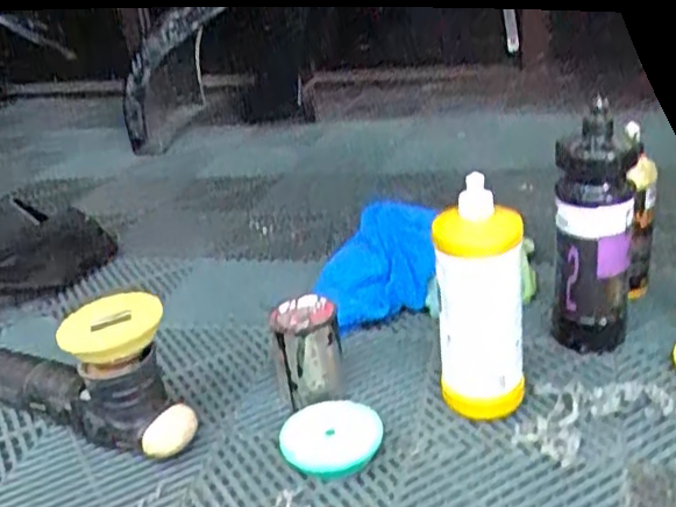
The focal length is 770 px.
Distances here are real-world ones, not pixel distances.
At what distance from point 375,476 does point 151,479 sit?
8.57 inches

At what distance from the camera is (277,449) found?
0.746m

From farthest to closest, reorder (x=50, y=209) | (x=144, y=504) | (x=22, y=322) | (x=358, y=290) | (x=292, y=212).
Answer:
1. (x=50, y=209)
2. (x=292, y=212)
3. (x=22, y=322)
4. (x=358, y=290)
5. (x=144, y=504)

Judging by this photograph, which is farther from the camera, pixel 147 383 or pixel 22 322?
pixel 22 322

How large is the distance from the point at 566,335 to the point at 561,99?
3.940ft

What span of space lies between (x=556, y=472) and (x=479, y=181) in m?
0.272

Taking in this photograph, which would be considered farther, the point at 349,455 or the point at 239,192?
the point at 239,192

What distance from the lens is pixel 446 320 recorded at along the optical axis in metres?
0.743

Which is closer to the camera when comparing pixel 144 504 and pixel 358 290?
pixel 144 504

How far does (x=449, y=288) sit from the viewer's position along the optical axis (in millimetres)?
728

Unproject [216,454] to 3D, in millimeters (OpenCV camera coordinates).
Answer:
(-123, 204, 784)

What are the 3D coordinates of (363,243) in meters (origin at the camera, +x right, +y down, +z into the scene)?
(0.035, -0.014, 1.052)

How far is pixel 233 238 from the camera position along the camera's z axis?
135.4cm

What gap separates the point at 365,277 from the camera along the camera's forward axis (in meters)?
1.003

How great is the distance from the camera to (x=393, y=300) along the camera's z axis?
3.191 ft

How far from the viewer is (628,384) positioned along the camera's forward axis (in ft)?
2.601

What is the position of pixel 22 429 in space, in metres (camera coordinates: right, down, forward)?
(-0.346, 0.193, 0.843)

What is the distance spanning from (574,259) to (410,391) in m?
0.224

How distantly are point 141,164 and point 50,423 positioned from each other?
119.7 centimetres

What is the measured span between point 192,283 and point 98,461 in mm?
448

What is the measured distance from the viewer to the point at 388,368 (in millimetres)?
894

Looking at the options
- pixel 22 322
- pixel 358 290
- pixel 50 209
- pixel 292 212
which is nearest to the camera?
pixel 358 290

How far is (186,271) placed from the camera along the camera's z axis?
1.193 metres
